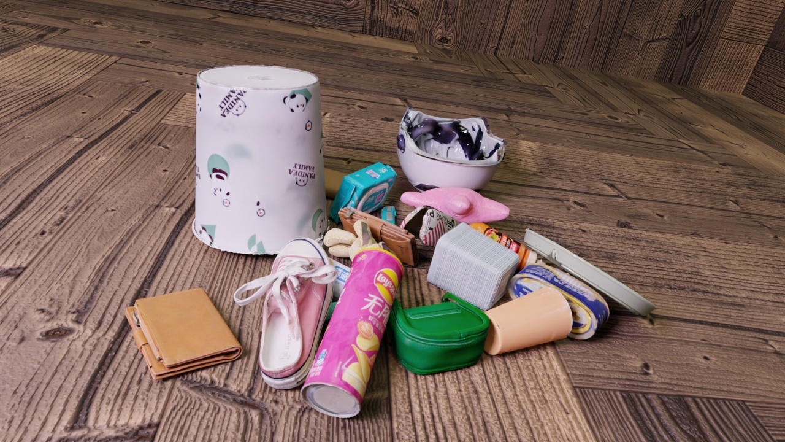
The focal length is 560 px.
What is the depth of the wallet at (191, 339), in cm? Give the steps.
Edges: (136, 345), (226, 322)
Real span across the line of sight: about 11.6 cm
Apparent span = sqrt((226 - 136)^2 + (345 - 322)^2) = 93 px
Depth = focal length * real span / apparent span = 560 * 11.6 / 93 = 69.8 cm
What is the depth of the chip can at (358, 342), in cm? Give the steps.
Edges: (378, 248), (326, 414)
Real span across the line of sight: about 21.3 cm
Apparent span = sqrt((378 - 326)^2 + (414 - 248)^2) = 174 px
Depth = focal length * real span / apparent span = 560 * 21.3 / 174 = 68.6 cm
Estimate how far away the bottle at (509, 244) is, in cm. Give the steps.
Edges: (476, 222), (524, 267)
Real span across the line of sight: about 11.5 cm
Apparent span = sqrt((524 - 476)^2 + (267 - 222)^2) = 66 px
Depth = focal length * real span / apparent span = 560 * 11.5 / 66 = 97.6 cm
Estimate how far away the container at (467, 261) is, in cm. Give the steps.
Edges: (435, 245), (508, 283)
Real span across the line of sight: about 13.0 cm
Apparent span = sqrt((508 - 435)^2 + (283 - 245)^2) = 82 px
Depth = focal length * real span / apparent span = 560 * 13.0 / 82 = 88.8 cm
